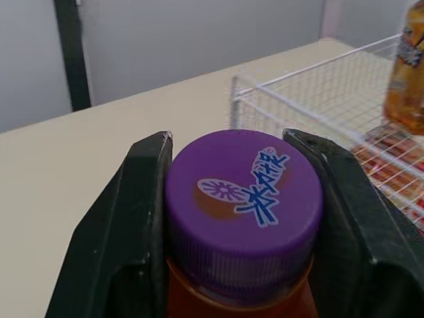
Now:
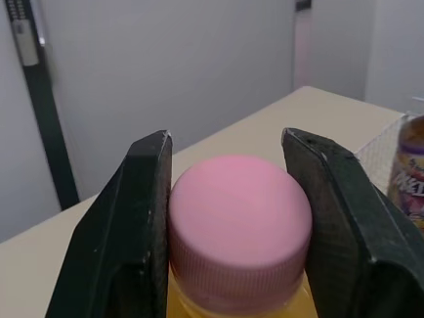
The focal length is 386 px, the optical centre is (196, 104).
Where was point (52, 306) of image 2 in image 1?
on the gripper
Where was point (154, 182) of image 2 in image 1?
on the gripper
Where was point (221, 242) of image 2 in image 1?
moved
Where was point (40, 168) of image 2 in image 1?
[58, 75]
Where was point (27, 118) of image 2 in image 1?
[50, 25]
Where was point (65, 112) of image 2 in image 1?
[87, 25]
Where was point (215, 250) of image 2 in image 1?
moved
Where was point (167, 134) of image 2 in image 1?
on the gripper
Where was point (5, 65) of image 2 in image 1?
out of view
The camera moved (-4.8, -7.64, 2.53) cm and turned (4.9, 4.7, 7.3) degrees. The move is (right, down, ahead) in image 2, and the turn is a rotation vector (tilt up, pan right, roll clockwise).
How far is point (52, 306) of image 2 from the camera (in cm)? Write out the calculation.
In image 1: it moves with the camera, so can't triangulate
Depth ≈ 5.6 cm
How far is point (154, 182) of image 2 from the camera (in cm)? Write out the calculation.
In image 1: it moves with the camera, so can't triangulate
Depth ≈ 7.0 cm
